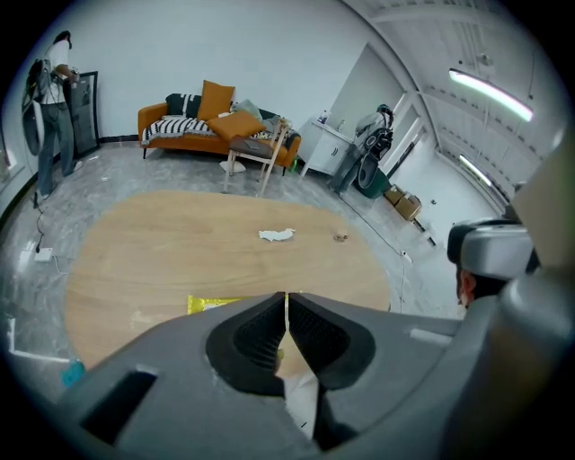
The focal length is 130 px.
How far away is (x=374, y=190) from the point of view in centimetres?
263.2

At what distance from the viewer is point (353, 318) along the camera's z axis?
61mm

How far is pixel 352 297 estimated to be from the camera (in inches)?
13.36

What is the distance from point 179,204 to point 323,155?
79.11 inches

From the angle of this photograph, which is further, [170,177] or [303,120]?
[303,120]

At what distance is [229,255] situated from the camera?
29.7cm

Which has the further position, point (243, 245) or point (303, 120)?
point (303, 120)

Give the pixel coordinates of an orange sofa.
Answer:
(211, 122)

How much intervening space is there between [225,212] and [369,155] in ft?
6.797

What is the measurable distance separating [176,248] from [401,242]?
2.867m

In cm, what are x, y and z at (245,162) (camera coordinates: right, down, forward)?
(-53.8, -82.3, 165.2)

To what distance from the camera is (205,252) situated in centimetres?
27.7

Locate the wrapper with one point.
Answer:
(211, 305)

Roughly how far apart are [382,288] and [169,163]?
6.242 ft

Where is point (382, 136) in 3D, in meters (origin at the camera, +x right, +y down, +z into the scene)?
(1.267, -1.180, 1.392)

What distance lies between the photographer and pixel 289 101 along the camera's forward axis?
4.973 ft

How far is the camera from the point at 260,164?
1758 millimetres

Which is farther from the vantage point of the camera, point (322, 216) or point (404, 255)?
point (404, 255)

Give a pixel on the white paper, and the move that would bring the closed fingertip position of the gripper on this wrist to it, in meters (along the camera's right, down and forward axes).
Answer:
(278, 235), offset (-0.033, -0.022, 0.271)

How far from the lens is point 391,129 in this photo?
1323mm
